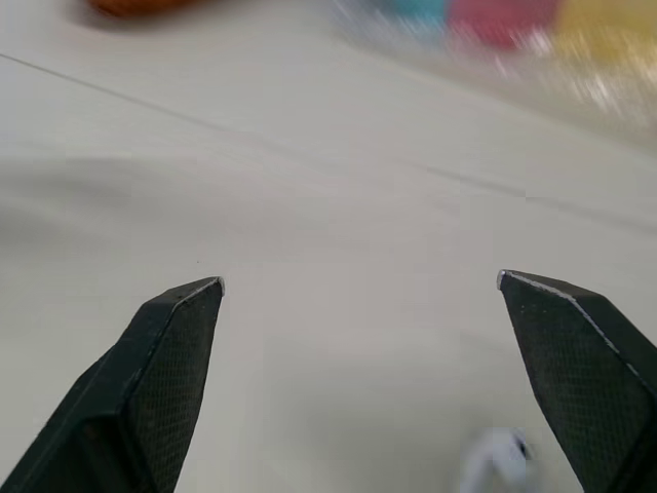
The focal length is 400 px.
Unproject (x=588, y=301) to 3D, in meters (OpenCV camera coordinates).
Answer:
(0.047, 0.010, 0.072)

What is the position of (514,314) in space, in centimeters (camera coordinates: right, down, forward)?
(4.4, 1.6, 9.5)

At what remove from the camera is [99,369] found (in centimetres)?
6.1

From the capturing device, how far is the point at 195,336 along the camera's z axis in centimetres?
8.1

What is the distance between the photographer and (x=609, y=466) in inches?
2.51

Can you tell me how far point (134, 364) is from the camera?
0.061 m

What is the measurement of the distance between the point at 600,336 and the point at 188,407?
0.073 metres

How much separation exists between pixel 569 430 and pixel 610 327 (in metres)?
0.022

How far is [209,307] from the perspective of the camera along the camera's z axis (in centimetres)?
9.1

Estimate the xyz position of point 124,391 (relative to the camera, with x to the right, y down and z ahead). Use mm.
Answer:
(-30, 21, 57)

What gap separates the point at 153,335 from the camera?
0.067 metres

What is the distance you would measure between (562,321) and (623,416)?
0.019 metres

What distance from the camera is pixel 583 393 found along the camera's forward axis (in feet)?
0.230

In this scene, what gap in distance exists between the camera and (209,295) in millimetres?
91

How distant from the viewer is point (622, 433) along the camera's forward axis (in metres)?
0.061

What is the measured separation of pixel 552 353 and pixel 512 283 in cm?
2.1
